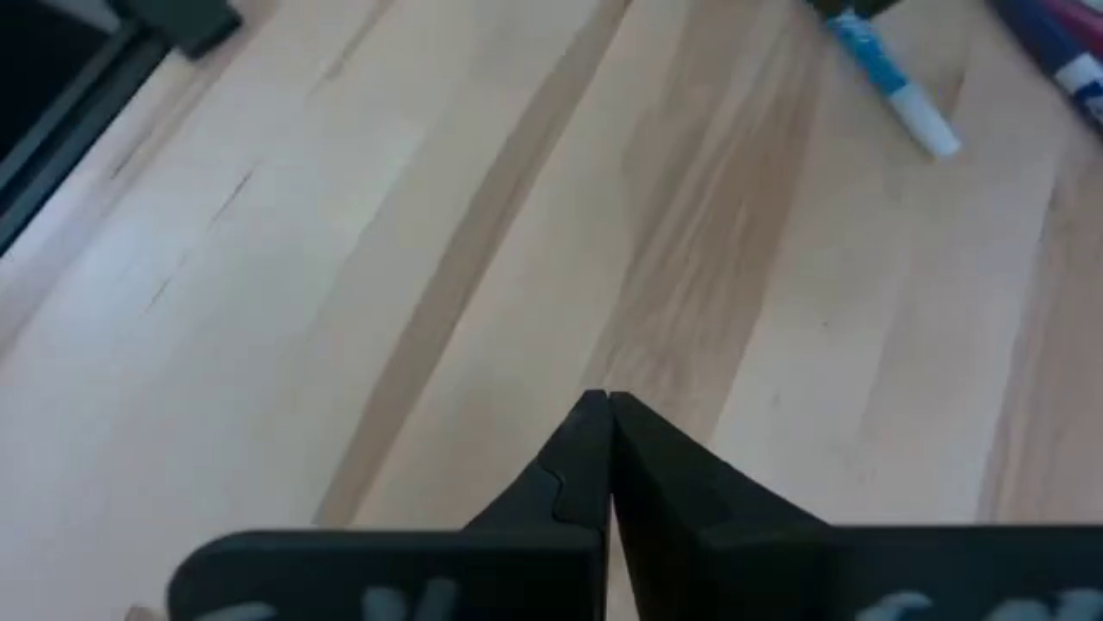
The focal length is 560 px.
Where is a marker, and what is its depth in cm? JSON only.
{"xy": [1065, 61], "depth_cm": 22.1}
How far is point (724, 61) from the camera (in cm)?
21.4
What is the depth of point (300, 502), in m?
0.16
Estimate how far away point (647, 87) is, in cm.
20.9
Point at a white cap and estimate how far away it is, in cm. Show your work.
Location: (924, 121)
Edge pixels: (900, 90), (950, 154)
Apparent size = sqrt((950 - 900)^2 + (154 - 90)^2) = 81 px
True size: about 3.1 cm
Depth = focal length * true size / apparent size = 560 * 3.1 / 81 = 21.4 cm
